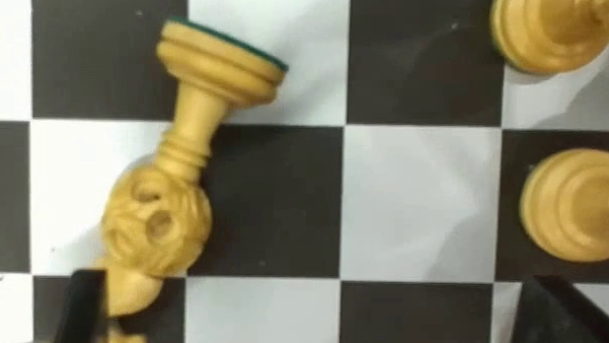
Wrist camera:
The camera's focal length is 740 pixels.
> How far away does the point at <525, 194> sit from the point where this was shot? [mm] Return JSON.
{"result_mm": 197}
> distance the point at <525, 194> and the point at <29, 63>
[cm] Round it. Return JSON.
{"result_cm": 13}
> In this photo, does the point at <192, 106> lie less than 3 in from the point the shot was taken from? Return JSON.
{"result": false}
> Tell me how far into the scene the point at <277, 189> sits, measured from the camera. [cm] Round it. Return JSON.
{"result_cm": 19}
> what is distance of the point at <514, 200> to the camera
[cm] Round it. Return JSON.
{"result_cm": 20}
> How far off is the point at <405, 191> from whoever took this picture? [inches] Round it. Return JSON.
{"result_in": 8}
